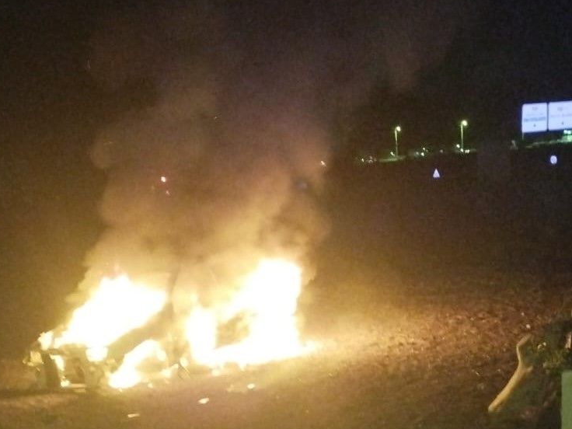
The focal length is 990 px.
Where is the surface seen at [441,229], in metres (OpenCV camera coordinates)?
(3.53, 0.34, 22.85)

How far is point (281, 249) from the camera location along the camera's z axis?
15.7 metres

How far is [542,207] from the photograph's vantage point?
23.6 meters

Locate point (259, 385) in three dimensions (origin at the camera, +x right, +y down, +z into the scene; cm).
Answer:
(-26, 167, 974)

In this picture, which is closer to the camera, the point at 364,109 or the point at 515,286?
the point at 515,286

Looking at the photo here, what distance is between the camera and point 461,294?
1414cm

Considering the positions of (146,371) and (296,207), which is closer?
(146,371)

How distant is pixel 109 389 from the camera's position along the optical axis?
1009cm

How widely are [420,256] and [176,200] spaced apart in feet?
16.1

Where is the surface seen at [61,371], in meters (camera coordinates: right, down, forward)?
(-2.39, 1.67, 10.47)

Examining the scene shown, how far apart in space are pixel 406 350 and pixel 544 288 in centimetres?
418

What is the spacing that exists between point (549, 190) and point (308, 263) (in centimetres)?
976

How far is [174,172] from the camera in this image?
1876 cm

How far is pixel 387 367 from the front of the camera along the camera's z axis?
9815 mm

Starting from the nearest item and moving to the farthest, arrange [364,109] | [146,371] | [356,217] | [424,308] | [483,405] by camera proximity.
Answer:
[483,405] < [146,371] < [424,308] < [356,217] < [364,109]

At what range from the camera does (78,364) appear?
10.4 metres

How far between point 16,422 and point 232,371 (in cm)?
289

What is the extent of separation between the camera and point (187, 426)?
816cm

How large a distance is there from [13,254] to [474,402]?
1530 centimetres

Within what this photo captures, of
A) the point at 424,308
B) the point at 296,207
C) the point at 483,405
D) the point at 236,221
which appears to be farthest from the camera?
the point at 296,207

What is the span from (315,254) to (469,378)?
9.45 meters

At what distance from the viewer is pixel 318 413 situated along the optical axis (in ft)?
27.2

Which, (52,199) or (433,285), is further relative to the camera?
(52,199)
